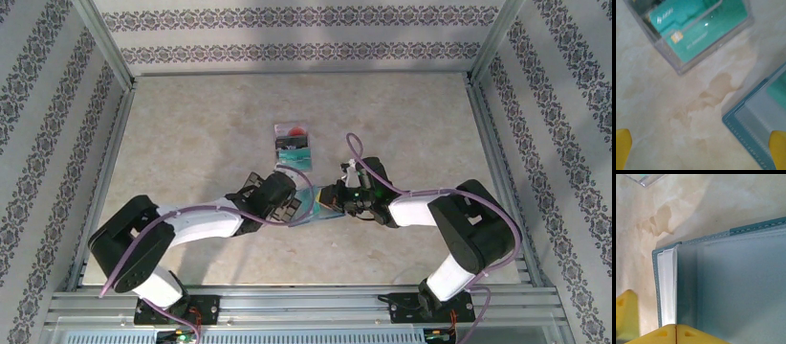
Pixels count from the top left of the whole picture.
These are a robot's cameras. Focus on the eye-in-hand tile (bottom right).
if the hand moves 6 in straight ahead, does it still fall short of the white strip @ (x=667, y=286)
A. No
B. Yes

A.

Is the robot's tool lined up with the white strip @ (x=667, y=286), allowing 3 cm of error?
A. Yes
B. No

A.

